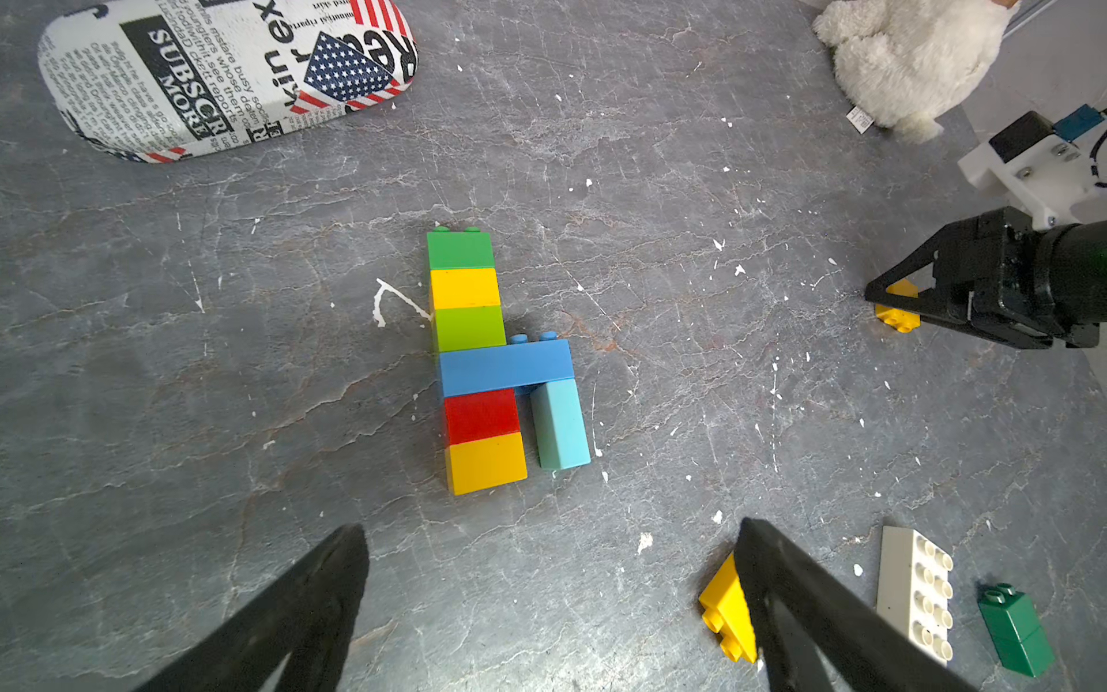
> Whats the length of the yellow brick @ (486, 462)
It comes to about 33 millimetres.
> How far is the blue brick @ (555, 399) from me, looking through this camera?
Roughly 185 millimetres.
